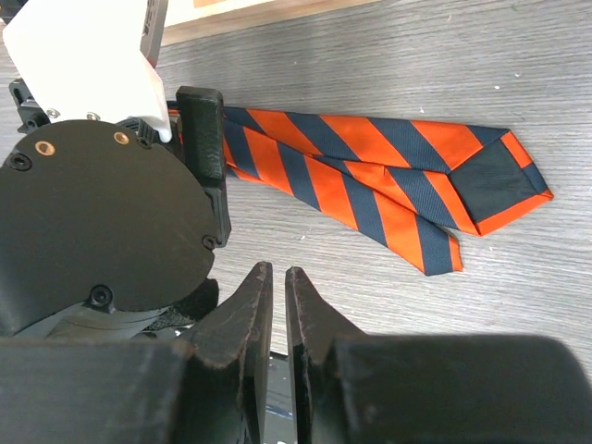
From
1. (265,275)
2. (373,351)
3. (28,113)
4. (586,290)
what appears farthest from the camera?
(586,290)

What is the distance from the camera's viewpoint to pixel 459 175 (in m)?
0.261

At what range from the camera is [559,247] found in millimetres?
250

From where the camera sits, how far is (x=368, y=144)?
28.1 cm

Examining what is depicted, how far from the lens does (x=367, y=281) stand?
313 millimetres

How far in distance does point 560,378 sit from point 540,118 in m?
0.250

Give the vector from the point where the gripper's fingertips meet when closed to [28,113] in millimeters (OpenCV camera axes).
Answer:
(-123, -73, 40)

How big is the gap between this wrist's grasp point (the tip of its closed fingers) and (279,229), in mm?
188

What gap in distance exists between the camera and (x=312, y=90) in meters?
0.295

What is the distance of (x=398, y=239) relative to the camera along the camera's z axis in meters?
0.286

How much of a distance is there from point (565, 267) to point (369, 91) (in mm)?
169

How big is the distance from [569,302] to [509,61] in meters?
0.154

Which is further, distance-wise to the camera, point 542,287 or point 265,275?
point 542,287

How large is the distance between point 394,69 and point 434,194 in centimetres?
8.7

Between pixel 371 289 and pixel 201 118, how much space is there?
0.185 m

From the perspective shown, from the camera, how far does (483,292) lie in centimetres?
27.6

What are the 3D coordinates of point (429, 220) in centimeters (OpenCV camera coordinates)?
(9.2, -0.1, 27.8)

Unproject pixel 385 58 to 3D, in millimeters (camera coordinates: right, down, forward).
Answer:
(59, -108, 267)

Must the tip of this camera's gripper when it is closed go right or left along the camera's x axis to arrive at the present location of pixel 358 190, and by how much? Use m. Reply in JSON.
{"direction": "right", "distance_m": 0.051}

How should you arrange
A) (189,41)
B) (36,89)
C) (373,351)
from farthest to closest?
(189,41) > (36,89) > (373,351)

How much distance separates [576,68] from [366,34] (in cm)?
12.4

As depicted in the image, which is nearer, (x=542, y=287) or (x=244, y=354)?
(x=244, y=354)

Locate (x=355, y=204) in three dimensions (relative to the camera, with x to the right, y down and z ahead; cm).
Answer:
(4.3, -1.2, 29.1)

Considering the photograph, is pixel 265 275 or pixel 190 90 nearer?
pixel 265 275

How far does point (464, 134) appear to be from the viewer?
10.01 inches

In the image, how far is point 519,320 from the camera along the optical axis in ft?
0.887

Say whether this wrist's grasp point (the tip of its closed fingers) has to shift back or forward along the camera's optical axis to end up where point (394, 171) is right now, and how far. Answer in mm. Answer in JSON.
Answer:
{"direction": "forward", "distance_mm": 127}
